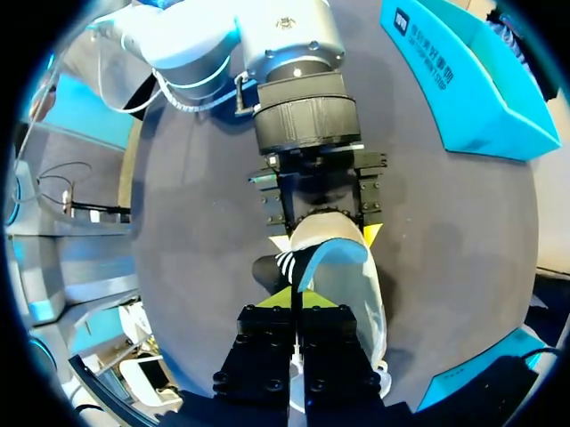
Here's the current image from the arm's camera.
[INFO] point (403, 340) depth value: 20.7cm.
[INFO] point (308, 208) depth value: 24.0cm.
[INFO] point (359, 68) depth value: 23.1cm.
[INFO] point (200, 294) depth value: 27.0cm.
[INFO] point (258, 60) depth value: 11.3cm.
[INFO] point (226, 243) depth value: 26.1cm.
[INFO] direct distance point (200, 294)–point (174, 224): 13.3cm.
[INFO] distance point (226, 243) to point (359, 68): 36.1cm.
